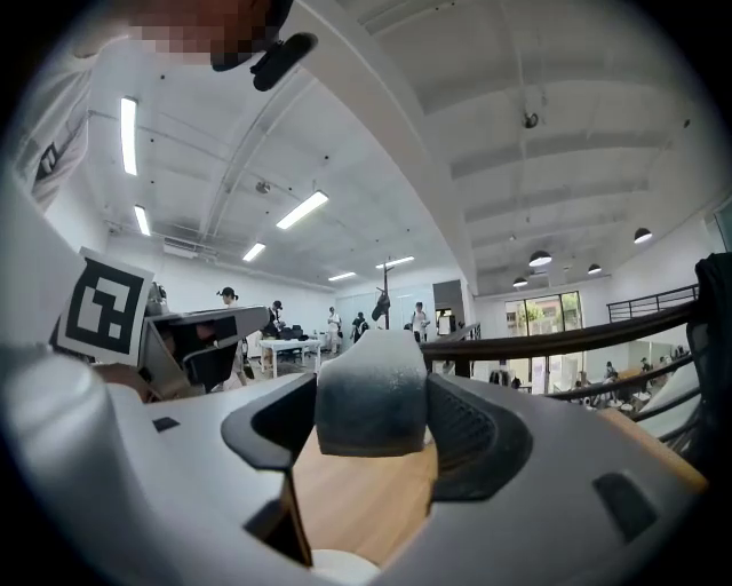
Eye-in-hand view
depth of point (335,200): 3.48 metres.
point (227,252) rearward offset from point (487,357): 3.56 metres.
d_depth(point (356,260), point (478,158)): 4.40 metres.
sensor-to-point (530,303) distance: 5.70 metres.
Distance (point (530,303), point (478,158)): 6.55 metres.
spatial distance point (356,260) to point (335,200): 3.33 metres.
camera-to-point (267,238) distance: 4.61 metres.
distance point (267,238) to point (487,357): 5.67 metres.
